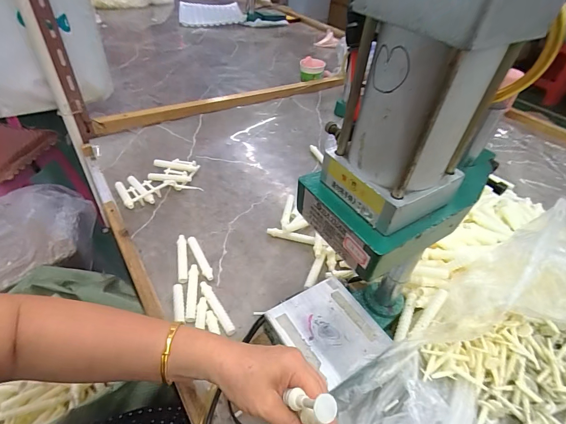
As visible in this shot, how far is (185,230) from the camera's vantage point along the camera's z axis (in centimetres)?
59.2

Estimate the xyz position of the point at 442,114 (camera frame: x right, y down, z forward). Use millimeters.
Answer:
(85, -52, 171)

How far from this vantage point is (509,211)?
2.140 feet

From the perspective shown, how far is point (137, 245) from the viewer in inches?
21.44

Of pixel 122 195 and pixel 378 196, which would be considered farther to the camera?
pixel 122 195

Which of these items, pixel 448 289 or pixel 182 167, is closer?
pixel 448 289

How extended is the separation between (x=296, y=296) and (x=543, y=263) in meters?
0.328

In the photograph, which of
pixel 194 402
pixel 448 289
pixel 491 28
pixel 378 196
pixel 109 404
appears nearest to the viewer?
pixel 491 28

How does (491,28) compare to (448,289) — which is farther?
(448,289)

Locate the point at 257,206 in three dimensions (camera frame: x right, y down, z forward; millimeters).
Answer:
(-53, -12, 658)

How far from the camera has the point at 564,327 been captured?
42.8cm

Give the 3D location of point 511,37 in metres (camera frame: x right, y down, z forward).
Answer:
(0.108, -0.082, 0.151)

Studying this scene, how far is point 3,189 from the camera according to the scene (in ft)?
3.179

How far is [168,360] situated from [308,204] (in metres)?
0.200

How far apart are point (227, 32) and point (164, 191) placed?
43.76 inches

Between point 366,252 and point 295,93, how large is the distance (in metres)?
0.866

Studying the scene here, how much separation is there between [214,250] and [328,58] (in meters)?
1.054

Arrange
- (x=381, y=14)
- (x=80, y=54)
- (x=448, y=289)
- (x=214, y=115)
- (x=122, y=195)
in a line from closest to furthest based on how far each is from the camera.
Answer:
(x=381, y=14) → (x=448, y=289) → (x=122, y=195) → (x=80, y=54) → (x=214, y=115)

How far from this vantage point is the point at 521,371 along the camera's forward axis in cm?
40.1

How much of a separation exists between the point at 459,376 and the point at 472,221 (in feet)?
0.985

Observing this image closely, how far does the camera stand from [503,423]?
15.21 inches

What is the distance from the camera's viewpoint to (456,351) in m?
0.420

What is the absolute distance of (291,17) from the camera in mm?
1579
